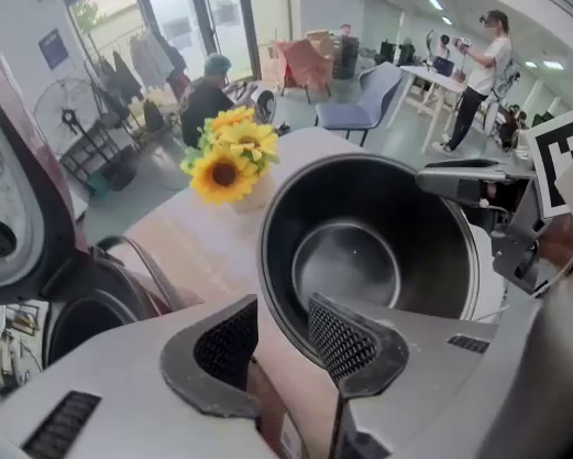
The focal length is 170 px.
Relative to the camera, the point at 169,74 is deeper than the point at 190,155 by 3.6 ft.
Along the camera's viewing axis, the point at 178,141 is 6.0 ft out.
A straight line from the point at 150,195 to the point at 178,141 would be 3.1 ft long.
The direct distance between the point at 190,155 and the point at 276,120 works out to 6.3 ft.
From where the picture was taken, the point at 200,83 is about 2.9 ft away.
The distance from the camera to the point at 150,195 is 4.6 ft.
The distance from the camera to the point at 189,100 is 3.1 ft.
